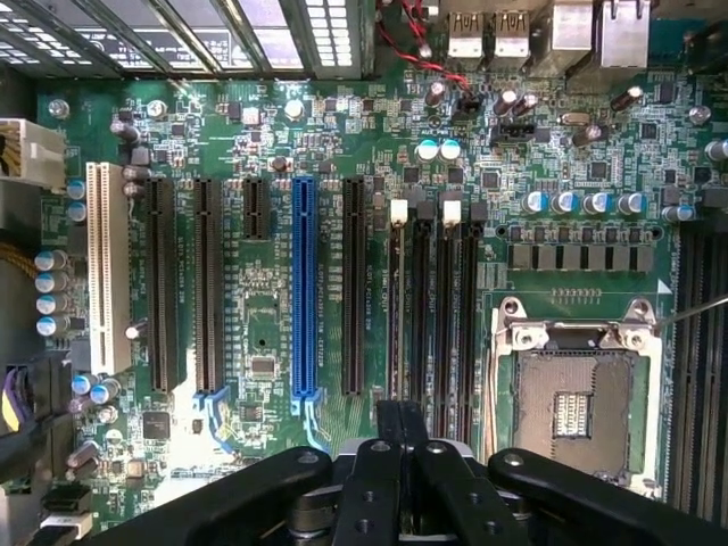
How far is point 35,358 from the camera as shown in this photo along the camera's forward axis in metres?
0.179

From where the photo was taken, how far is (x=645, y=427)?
194 mm

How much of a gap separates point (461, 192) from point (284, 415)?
0.402 ft

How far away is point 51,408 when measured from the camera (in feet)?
0.595

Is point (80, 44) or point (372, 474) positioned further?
point (80, 44)

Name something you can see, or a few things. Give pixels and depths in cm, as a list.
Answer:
- empty silver processor socket (575, 393): 19.2 cm

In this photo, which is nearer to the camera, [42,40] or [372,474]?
[372,474]

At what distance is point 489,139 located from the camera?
18.8 cm

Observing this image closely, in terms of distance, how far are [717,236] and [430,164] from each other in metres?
0.123

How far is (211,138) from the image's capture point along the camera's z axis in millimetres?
189

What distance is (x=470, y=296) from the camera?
19.0 centimetres

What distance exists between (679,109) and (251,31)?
0.576 ft

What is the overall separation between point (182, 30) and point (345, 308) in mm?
117

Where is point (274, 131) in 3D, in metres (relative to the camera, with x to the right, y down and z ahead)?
(-0.037, -0.062, 0.189)

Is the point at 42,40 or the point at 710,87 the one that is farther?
the point at 710,87

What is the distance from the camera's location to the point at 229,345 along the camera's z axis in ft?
0.641

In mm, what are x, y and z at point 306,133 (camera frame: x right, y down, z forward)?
(-24, -61, 189)

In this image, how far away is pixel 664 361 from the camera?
0.192 metres
